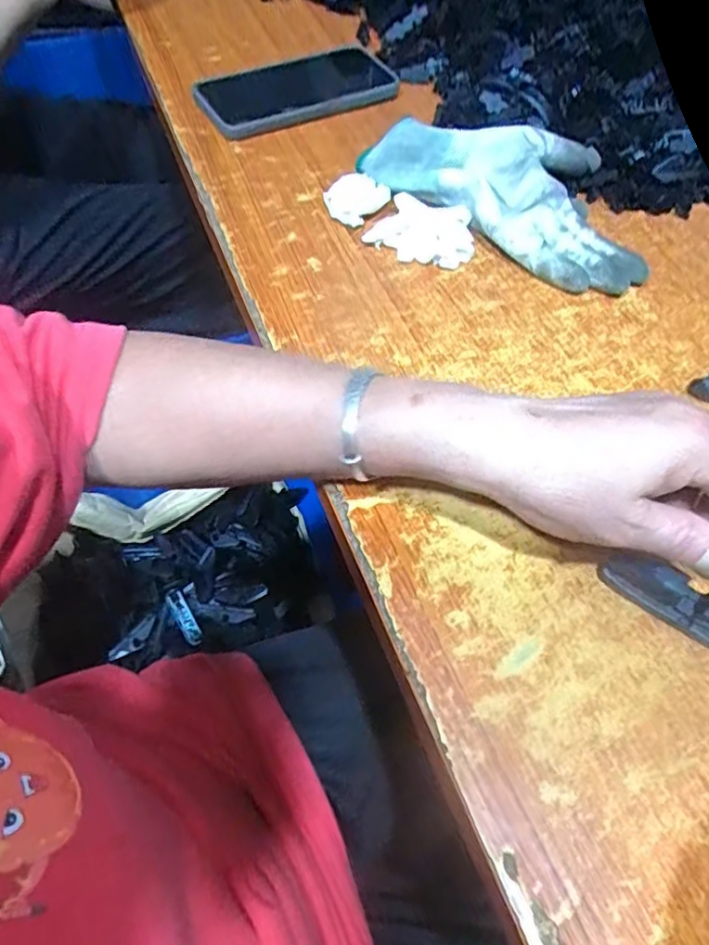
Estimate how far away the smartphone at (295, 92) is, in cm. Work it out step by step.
Edge pixels: (205, 115), (393, 71)
Physical span across the line of sight ≈ 16.4 cm
Span in the image = √((393 - 205)² + (115 - 71)²) = 193 px
Focal length ≈ 590 px
Distance = focal length · physical span / span in the image = 590 · 16.4 / 193 = 50.1 cm
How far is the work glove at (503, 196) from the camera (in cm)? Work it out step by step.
Edge pixels: (392, 126), (648, 277)
Physical span across the line of sight ≈ 21.6 cm
Span in the image = √((648 - 392)² + (277 - 126)²) = 297 px
Distance = focal length · physical span / span in the image = 590 · 21.6 / 297 = 42.9 cm
